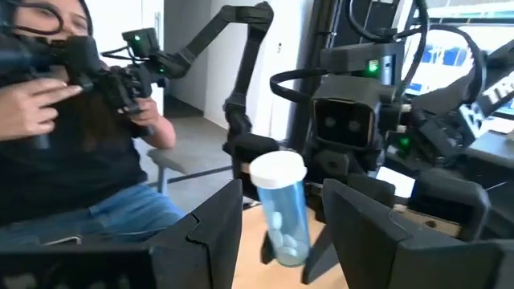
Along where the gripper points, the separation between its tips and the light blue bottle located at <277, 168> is 1.0in.
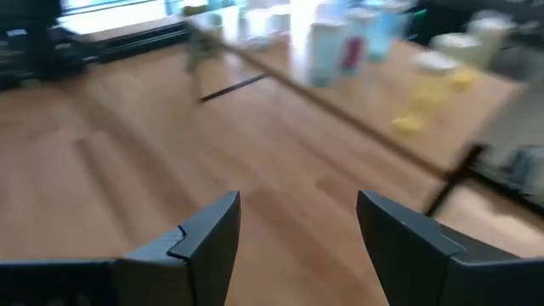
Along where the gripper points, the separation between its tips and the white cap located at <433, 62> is 10.2in.
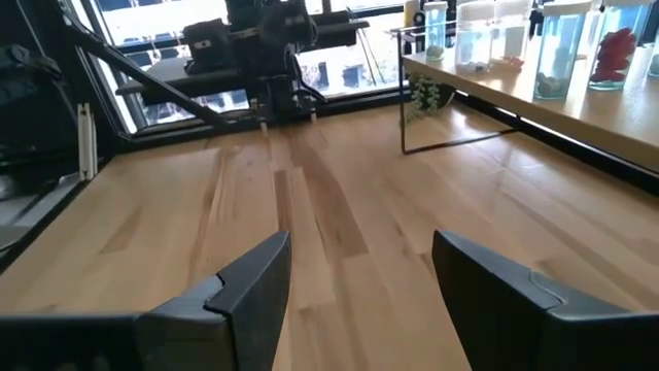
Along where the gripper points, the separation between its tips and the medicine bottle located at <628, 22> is 6.0in.
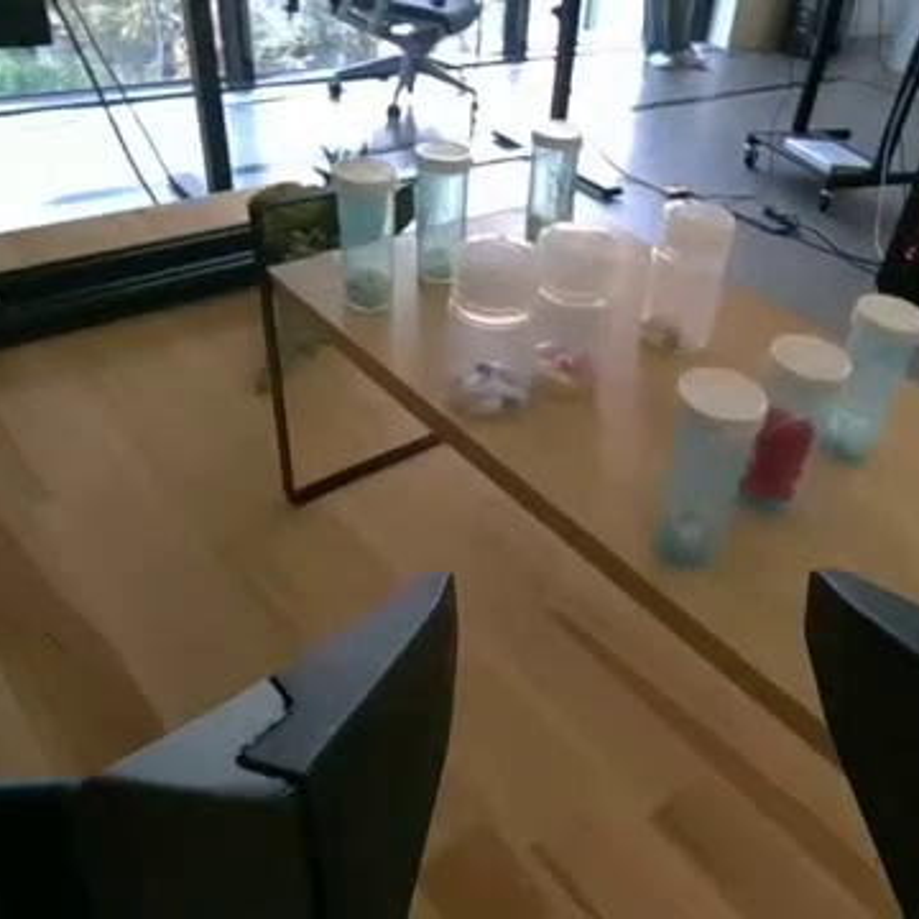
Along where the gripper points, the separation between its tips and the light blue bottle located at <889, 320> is 7.8in.
